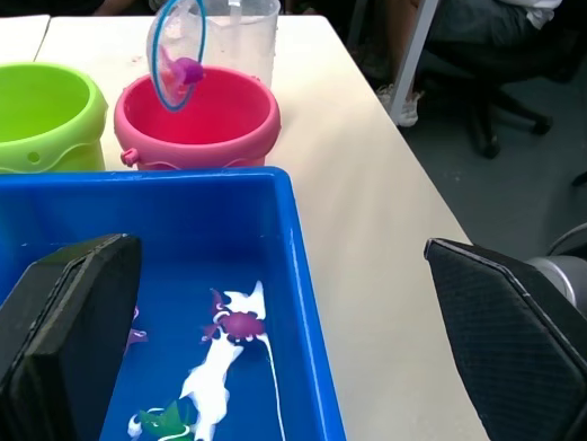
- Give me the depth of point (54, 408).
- 5.8 cm, roughly.
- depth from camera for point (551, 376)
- It's roughly 6.3 cm from the lens.
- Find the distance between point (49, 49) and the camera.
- Estimated at 50.0 cm.
